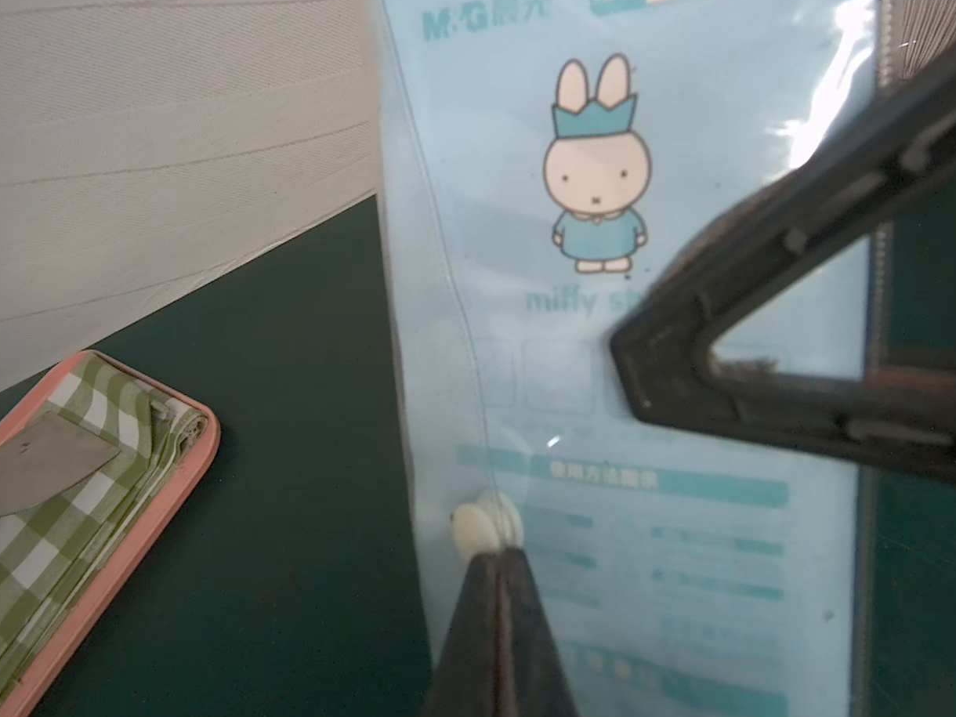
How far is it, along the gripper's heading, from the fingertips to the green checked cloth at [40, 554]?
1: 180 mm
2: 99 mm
1
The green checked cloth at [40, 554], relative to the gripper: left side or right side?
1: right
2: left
2
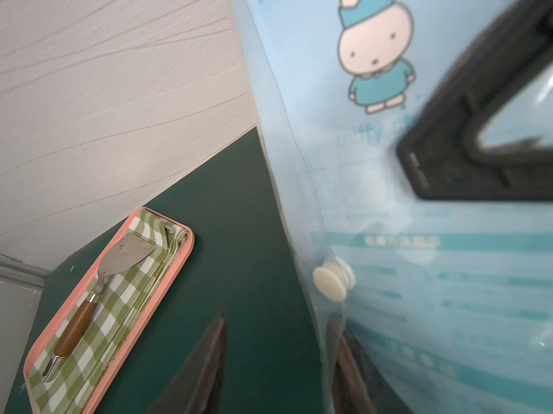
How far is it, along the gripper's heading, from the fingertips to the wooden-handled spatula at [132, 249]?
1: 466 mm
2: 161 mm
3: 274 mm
3
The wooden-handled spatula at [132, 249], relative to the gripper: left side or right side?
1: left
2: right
1
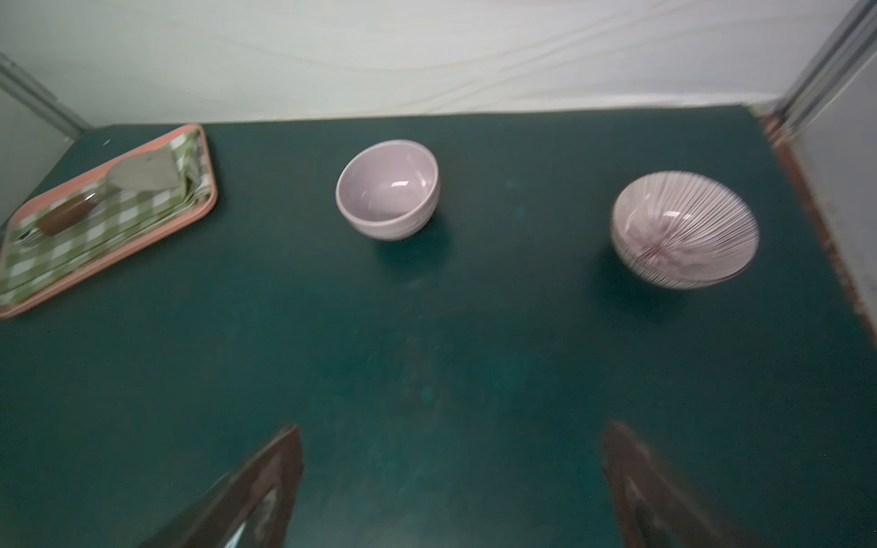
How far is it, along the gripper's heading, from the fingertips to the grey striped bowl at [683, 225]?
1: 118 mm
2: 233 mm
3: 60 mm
2
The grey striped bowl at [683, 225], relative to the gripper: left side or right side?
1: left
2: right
2
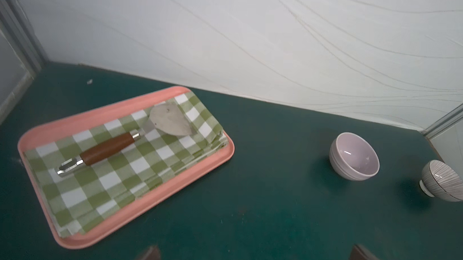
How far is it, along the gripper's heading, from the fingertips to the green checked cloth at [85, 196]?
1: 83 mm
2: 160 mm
2
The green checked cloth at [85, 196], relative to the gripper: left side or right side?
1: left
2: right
1
